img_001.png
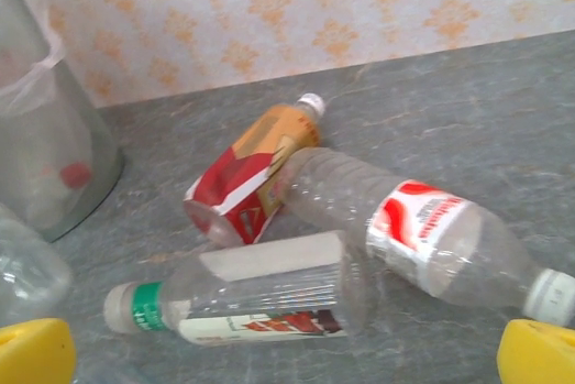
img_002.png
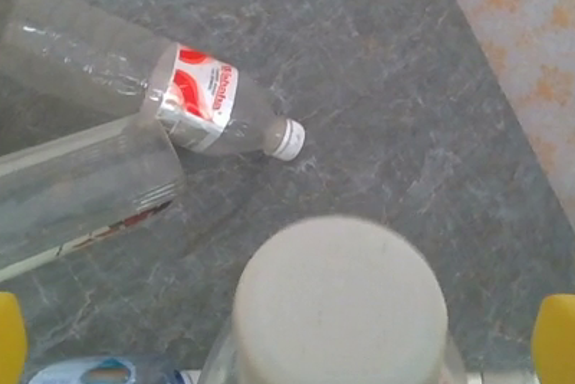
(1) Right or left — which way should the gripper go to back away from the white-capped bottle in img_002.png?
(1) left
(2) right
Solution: 2
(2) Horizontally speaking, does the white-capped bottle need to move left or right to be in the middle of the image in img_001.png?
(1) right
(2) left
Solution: 2
